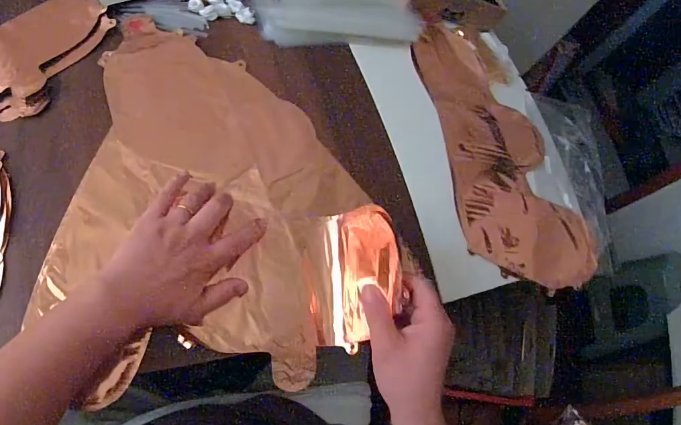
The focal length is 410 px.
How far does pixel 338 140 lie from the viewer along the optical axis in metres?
0.463

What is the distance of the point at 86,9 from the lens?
40.6 cm

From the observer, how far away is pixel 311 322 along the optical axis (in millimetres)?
375

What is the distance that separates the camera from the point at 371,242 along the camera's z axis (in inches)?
15.10

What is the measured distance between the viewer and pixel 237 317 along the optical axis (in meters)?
0.352

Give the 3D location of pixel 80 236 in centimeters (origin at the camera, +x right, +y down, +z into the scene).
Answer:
(-23.6, 1.8, 32.3)

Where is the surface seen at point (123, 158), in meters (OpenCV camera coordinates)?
(-0.208, -0.057, 0.361)

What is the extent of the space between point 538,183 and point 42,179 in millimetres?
632

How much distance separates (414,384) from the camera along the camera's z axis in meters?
0.311

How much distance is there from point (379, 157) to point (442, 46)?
9.79 inches

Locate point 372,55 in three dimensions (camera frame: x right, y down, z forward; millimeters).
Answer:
(51, -213, 534)

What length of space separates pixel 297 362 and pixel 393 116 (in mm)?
315

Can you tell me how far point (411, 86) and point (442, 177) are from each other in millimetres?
134

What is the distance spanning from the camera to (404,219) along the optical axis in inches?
17.97

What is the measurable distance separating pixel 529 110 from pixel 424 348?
1.593 ft

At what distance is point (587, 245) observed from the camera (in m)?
0.552

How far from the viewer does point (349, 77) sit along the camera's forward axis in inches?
20.03

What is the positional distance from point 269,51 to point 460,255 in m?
0.331
